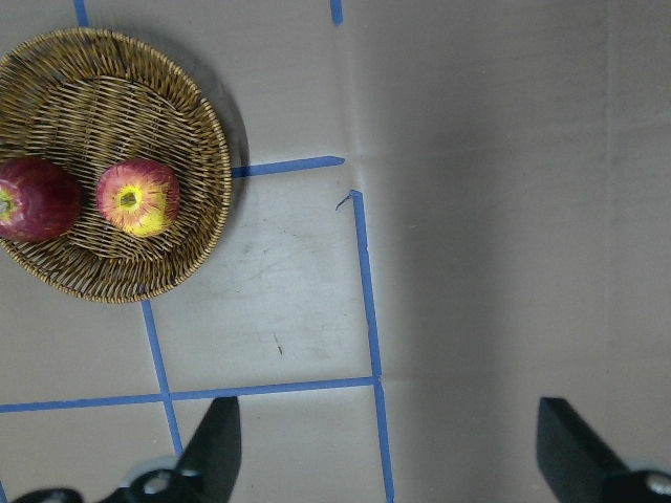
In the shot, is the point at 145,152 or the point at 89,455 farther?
the point at 89,455

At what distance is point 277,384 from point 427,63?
1.159 feet

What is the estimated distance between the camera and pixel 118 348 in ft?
1.717

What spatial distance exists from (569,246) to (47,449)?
0.614 meters

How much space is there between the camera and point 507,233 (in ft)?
1.556

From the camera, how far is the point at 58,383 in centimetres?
53.8

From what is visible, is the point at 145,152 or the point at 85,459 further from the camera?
the point at 85,459

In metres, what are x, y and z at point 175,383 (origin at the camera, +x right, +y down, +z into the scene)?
(-0.183, 0.143, 0.529)

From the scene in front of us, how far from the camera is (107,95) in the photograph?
455mm

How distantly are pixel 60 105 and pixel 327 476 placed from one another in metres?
0.471

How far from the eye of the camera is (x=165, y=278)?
0.471 meters

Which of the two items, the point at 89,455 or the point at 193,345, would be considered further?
the point at 89,455

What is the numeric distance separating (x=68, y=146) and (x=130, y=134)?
63 mm

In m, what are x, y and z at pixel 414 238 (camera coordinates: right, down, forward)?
(0.068, -0.013, 0.480)

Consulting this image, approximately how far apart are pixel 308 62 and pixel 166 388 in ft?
1.213

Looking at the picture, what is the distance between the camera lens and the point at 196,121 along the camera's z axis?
448 mm

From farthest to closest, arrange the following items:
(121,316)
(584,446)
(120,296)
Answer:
(121,316) > (120,296) > (584,446)

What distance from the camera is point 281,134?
46.1cm

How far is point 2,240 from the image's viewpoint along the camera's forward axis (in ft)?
1.503

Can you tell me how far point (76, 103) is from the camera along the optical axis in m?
0.458

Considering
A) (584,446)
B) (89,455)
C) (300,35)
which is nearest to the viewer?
(584,446)

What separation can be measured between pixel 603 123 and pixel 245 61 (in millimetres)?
330

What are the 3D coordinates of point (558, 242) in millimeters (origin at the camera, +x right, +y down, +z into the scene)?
(208, -9, 477)
